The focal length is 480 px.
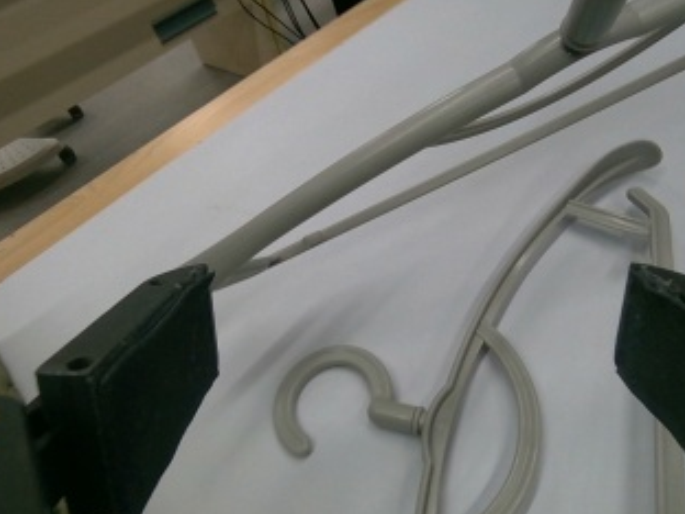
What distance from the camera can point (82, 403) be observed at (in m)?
0.062

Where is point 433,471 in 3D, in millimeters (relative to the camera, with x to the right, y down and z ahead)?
(41, 97, 212)

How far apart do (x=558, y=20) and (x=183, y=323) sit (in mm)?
510

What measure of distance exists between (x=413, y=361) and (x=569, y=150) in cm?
20.1

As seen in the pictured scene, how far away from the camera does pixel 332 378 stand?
260 millimetres

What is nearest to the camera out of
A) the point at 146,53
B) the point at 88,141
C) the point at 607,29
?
the point at 607,29

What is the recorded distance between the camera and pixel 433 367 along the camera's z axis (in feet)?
0.820

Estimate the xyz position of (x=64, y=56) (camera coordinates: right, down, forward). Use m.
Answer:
(-0.717, -0.520, 1.266)

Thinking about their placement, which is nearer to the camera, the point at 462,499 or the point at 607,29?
the point at 607,29

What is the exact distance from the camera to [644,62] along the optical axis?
384mm

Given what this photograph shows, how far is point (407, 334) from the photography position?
0.267 metres

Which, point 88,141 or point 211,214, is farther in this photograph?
point 88,141

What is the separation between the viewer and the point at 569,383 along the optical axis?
0.744ft

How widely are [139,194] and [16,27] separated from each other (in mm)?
1085

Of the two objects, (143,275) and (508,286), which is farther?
(143,275)

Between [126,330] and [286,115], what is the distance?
41.0 cm

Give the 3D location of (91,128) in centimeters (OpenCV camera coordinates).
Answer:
(-95.6, -49.0, 186.1)

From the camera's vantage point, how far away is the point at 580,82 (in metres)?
0.387

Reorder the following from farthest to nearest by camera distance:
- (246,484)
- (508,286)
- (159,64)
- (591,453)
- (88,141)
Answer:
(159,64) > (88,141) > (508,286) > (246,484) > (591,453)

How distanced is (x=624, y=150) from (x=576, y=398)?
16.8 centimetres

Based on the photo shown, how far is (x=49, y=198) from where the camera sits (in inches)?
62.97

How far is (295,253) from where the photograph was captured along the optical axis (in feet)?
1.085

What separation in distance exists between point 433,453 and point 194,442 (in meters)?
0.126
